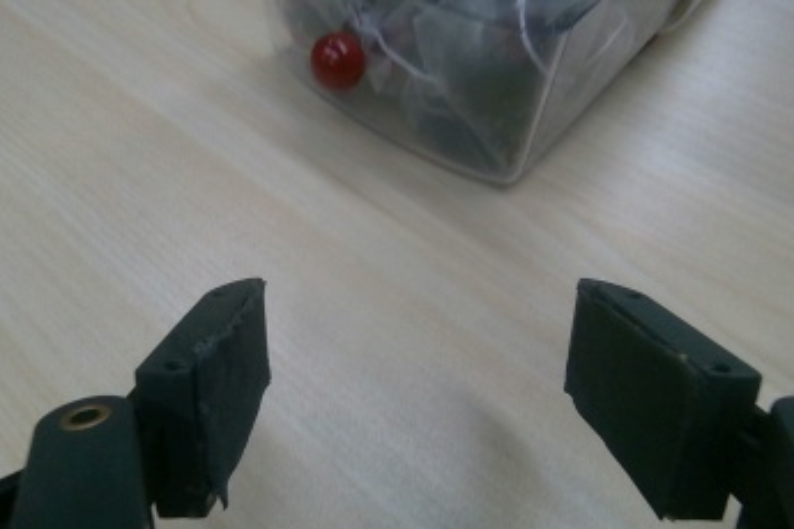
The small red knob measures 1.6 centimetres across.
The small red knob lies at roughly 14.9 centimetres from the camera.
